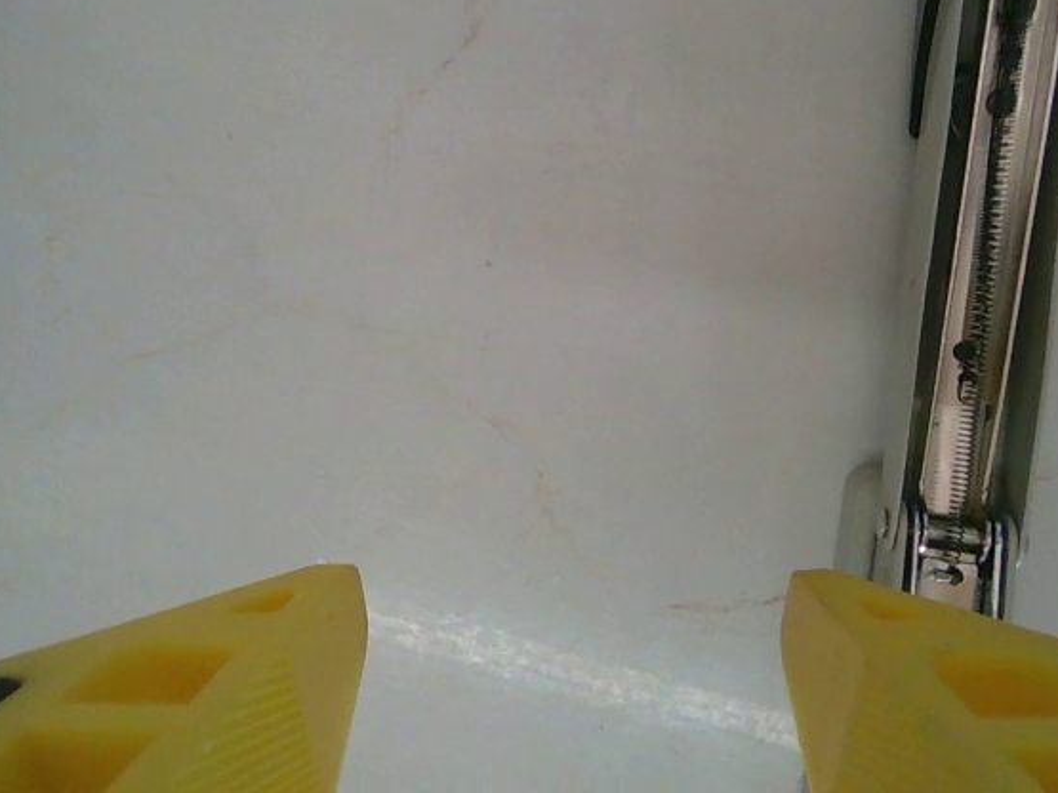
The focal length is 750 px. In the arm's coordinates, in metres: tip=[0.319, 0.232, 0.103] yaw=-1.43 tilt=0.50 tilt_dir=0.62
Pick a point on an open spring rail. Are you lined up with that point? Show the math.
Open spring rail: at (978, 260)
Going straight down, the gripper lands at: (663, 467)
Error right in the picture ~ 0.061 m
Error up in the picture ~ 0.047 m
Picture right, in the arm's axes = (cos(yaw), sin(yaw)) = (cos(-1.43), sin(-1.43)) = (0.140, -0.990)
Picture up, in the arm's axes = (-sin(yaw), cos(yaw)) = (0.990, 0.140)
Move = error right * picture right + error up * picture up = 0.061 * (0.140, -0.990) + 0.047 * (0.990, 0.140) = (0.055, -0.054) m
Target = tip + move = (0.319, 0.232) + (0.055, -0.054) = (0.374, 0.178) m
Length of the move = sqrt(0.055**2 + (-0.054)**2) = 0.077 m
Lined up (within 0.02 m)? 0.077 >= 0.02, so no
